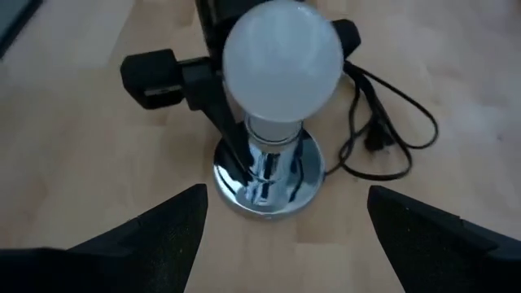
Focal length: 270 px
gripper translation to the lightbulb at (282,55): Left: 0 inches, up: 2 inches, forward: 1 inch
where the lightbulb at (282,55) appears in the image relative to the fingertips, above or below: Above
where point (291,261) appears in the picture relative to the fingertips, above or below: Below
